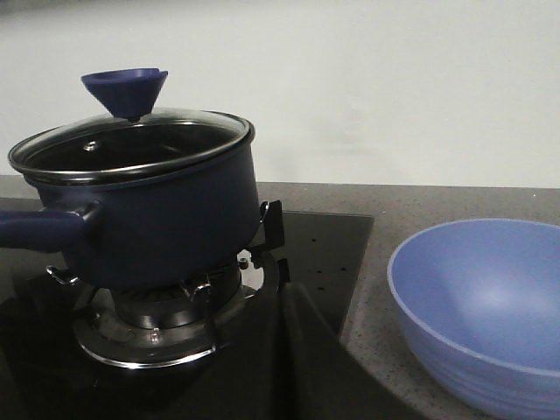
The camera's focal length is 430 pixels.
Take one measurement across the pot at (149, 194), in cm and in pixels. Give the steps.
Real size ≈ 16.3 cm
Edge pixels: (130, 70), (130, 287)
Size in pixels = 287 − 70 = 217 px
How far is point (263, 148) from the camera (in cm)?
62.1
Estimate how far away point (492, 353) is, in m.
0.290
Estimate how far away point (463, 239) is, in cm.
32.6
